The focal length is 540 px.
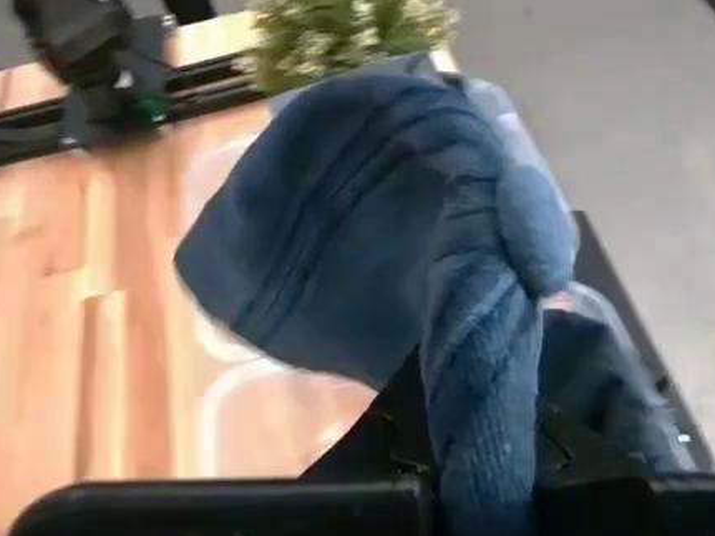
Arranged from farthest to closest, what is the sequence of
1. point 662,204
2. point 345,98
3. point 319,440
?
point 662,204
point 319,440
point 345,98

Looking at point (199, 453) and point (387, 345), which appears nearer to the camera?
point (387, 345)

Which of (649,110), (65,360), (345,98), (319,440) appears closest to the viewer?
(345,98)

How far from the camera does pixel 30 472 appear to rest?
0.48 meters

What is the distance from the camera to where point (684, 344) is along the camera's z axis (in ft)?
4.18

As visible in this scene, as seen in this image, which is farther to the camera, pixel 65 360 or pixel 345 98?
pixel 65 360

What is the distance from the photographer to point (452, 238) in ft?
0.29

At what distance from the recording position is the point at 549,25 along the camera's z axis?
194.7 cm

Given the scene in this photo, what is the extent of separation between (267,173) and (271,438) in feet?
1.20

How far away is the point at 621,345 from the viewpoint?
0.818 ft

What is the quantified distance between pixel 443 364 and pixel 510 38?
212.5 cm

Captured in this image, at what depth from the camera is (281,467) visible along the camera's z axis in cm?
44.9

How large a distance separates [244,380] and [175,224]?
8.07 inches

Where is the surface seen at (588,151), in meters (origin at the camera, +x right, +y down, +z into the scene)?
(0.718, -0.362, 1.627)

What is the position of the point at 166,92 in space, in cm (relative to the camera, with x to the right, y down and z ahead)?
(-23.4, -21.7, 68.5)

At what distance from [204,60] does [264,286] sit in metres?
0.64

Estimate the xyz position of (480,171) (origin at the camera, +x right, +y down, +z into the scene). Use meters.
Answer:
(0.022, -0.017, 0.095)

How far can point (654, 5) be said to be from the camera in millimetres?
1920

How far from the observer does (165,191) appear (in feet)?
2.05

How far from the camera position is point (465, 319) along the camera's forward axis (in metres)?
0.08

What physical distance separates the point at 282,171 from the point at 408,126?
4.0cm

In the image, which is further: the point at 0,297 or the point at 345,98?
the point at 0,297

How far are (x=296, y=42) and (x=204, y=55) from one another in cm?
32.1
